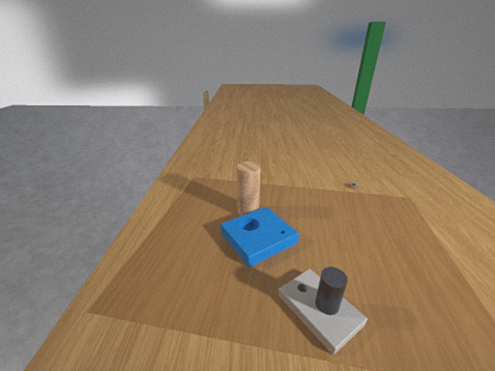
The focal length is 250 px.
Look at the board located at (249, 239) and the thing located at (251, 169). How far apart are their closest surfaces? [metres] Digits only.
0.006

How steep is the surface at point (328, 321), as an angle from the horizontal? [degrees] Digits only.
0

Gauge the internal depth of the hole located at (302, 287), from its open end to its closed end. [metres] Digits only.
0.010

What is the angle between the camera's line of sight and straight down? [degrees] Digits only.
60

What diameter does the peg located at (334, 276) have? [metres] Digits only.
0.024

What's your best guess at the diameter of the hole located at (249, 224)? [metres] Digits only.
0.029

